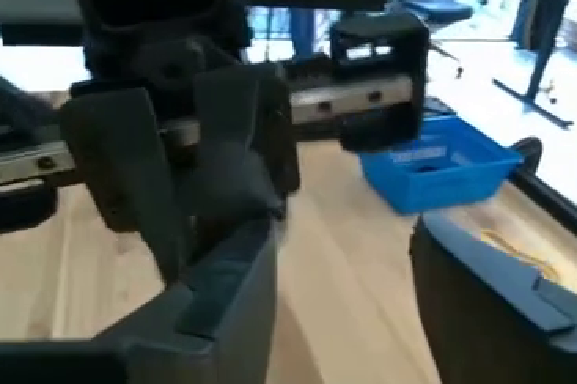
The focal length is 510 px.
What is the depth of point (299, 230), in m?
0.492
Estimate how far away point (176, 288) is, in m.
0.069
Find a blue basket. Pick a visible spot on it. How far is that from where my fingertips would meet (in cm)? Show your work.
Where the fingertips would meet: pixel (351, 232), depth ≈ 10.9 cm
Blue basket: pixel (466, 170), depth ≈ 52.3 cm
Forward = object depth − fingertip depth = 52.3 − 10.9 = 41.4 cm
Right of the fingertips ≈ 15.7 cm
Down from the fingertips ≈ 0.7 cm
Straight-line distance = √(forward² + right² + down²) = √(41.4² + 15.7² + 0.7²) = 44.3 cm
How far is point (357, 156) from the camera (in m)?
0.635
